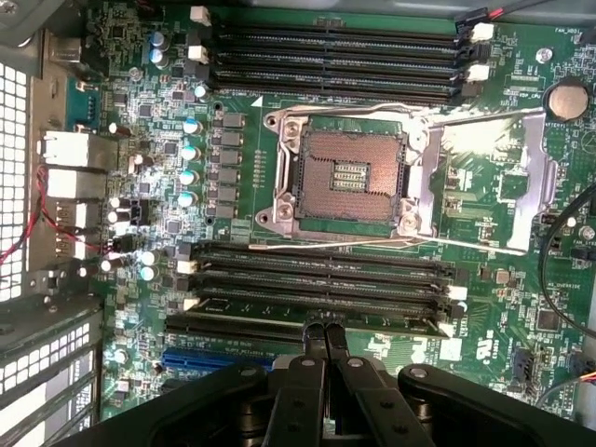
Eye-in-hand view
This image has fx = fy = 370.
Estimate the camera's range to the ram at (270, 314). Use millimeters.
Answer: 194
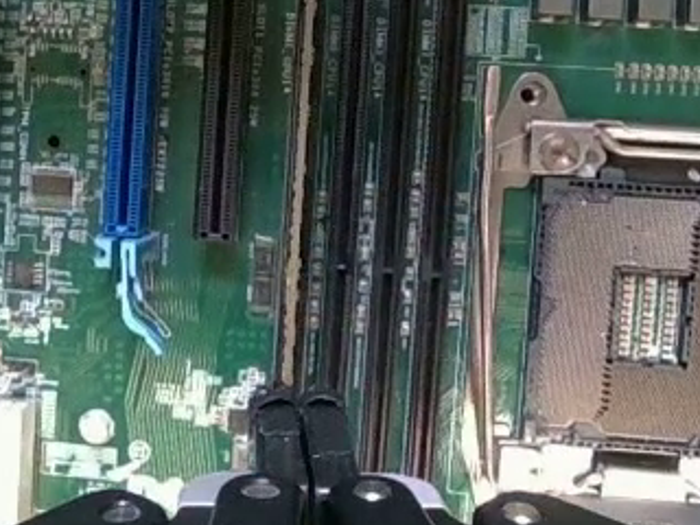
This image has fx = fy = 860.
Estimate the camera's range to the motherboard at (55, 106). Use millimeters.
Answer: 190
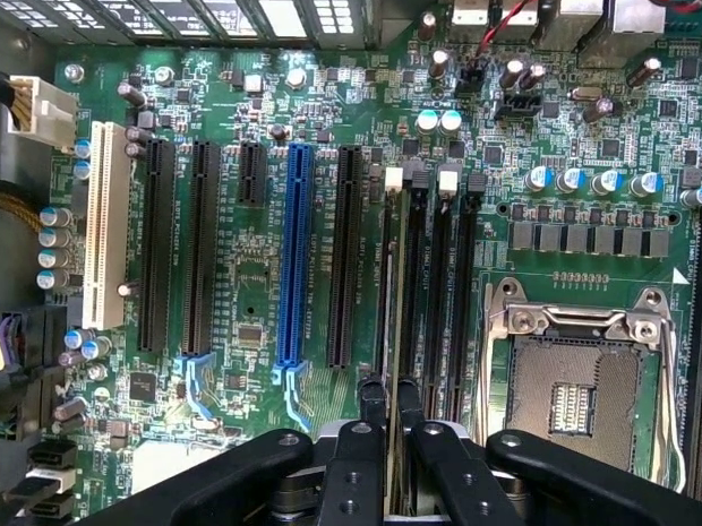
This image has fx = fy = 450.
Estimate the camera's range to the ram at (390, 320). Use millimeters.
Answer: 184
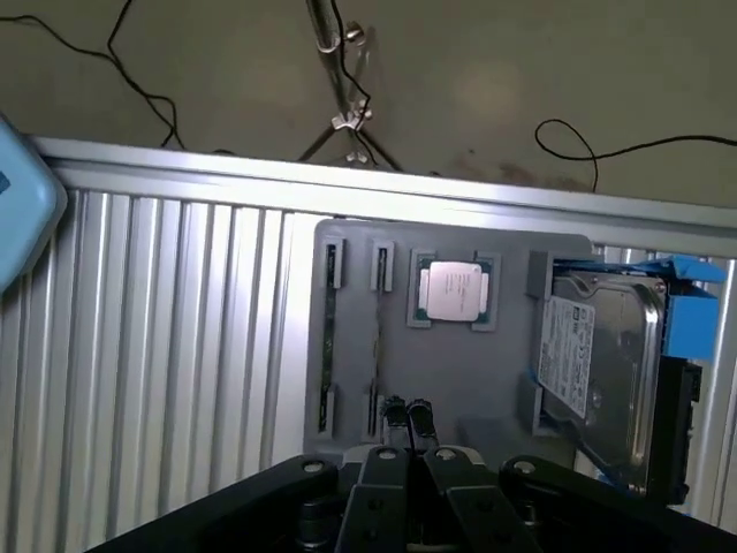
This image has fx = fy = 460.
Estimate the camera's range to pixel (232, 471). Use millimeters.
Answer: 355
